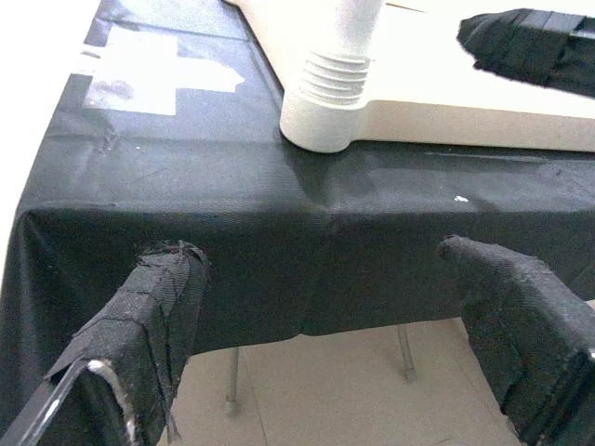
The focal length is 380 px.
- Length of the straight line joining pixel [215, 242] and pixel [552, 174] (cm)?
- 29.1 centimeters
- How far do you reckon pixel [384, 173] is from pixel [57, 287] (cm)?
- 20.5 centimeters
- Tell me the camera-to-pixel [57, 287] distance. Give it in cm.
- 18.7 centimeters
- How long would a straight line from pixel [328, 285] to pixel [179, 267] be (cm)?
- 16.8 centimeters
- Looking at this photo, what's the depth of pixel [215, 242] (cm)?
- 20.0 centimeters
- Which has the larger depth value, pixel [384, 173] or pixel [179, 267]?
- pixel [384, 173]
